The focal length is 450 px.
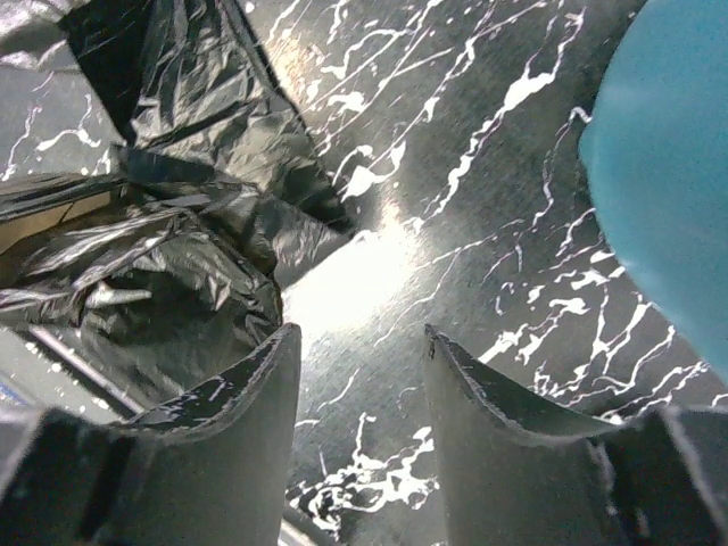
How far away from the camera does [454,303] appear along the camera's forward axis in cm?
30.2

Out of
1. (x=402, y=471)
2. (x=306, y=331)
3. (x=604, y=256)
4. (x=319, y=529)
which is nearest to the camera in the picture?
(x=604, y=256)

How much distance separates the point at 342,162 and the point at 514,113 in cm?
10.7

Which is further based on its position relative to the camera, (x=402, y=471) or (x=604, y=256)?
(x=402, y=471)

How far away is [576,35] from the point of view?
0.788ft

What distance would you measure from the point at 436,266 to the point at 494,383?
0.20 meters

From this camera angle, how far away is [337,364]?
33.3 centimetres

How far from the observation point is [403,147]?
0.28 m

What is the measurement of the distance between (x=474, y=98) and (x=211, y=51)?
16.6 centimetres

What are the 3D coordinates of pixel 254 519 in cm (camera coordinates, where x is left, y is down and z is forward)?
(2.1, 4.4, 8.1)

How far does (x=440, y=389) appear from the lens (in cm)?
11.2

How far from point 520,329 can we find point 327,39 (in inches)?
8.67

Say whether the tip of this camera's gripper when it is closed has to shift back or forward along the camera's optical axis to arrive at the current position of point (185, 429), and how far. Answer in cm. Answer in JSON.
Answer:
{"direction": "back", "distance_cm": 8.2}

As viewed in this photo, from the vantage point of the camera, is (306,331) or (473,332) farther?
(306,331)

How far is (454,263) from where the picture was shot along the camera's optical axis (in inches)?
11.53

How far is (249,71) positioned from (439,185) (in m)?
0.14

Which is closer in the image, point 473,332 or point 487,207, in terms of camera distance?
point 487,207

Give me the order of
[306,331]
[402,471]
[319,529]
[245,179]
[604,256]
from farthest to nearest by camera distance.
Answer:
[319,529] > [402,471] > [306,331] > [245,179] > [604,256]

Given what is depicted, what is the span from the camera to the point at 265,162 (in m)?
0.29

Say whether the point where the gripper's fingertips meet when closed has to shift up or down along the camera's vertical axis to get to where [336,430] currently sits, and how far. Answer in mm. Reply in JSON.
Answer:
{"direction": "down", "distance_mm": 102}

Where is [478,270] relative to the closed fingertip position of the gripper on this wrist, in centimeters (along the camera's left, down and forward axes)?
(-7.3, -2.4, 14.2)

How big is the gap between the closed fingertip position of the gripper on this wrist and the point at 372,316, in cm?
16.7

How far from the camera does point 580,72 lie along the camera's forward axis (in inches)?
9.65

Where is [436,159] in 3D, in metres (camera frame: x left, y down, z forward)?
(-0.042, -0.073, 0.274)

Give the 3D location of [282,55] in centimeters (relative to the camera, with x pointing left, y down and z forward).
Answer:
(5.2, -13.6, 27.0)

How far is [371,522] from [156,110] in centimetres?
36.1

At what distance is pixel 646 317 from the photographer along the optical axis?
0.924 ft
